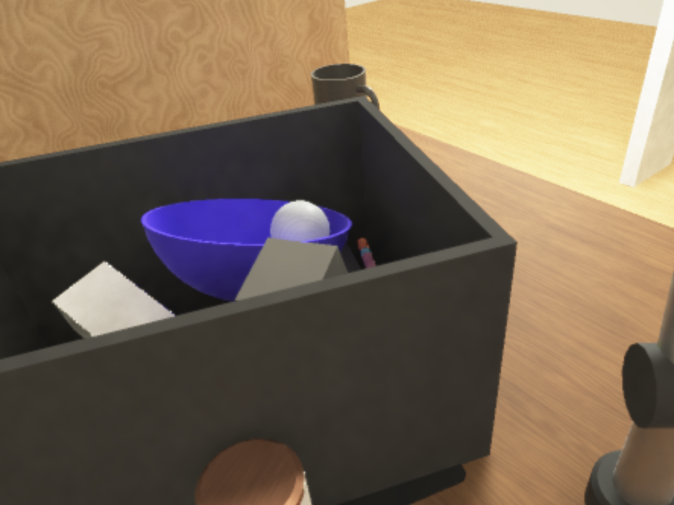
### need distance pixel (85,307) to the ball at (299,222)
Tell me briefly.
The distance is about 7.8 inches.

### Tell me how much more distant pixel (471,167) is than the ball at (299,222). Tell me briefly.
Pixel (471,167) sits 15.9 inches further back.

### Now find how far pixel (148,285) is from pixel (155,504). Tell me briefly.
Around 11.4 inches, point to point.

### What is the distance between pixel (462,219) and pixel (471,167), measured point to point? Tell me briefly.
roughly 21.9 inches

### Can you measure pixel (617,493) to pixel (330,484)? Tell me briefly.
The distance is about 8.4 inches.

